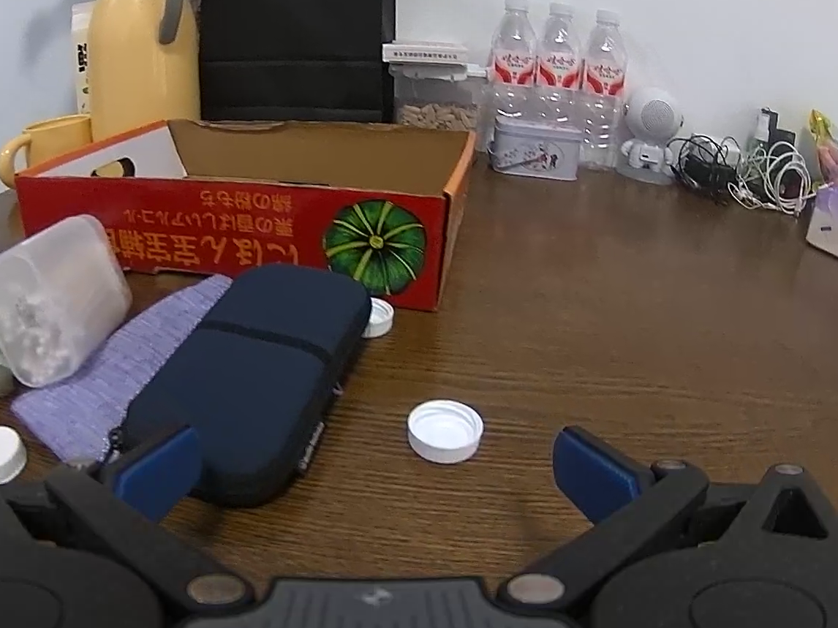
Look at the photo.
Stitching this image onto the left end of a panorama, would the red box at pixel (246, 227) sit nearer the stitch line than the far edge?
no
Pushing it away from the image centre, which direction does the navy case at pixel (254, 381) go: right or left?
left
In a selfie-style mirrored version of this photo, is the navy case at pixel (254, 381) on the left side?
no
